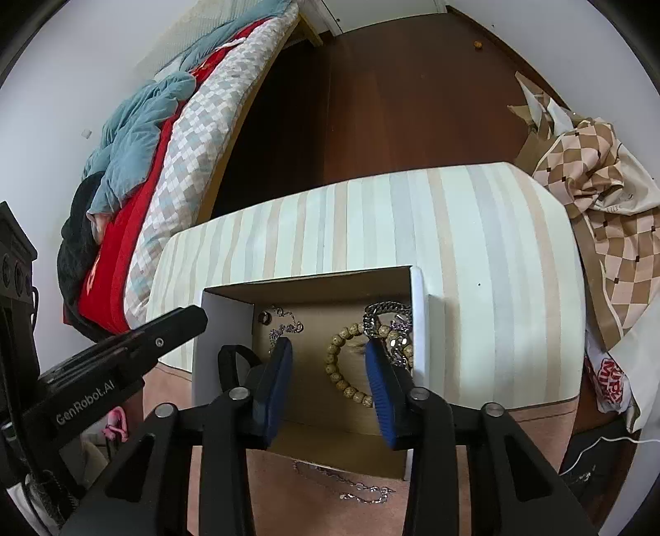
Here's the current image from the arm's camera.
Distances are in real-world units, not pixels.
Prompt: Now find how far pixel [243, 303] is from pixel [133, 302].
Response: Taking depth into account, pixel [133, 302] and pixel [243, 303] are 32.0 cm apart.

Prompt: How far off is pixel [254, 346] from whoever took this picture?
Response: In camera coordinates, pixel [254, 346] has a depth of 25.0 cm.

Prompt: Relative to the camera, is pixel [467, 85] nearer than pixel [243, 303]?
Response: No

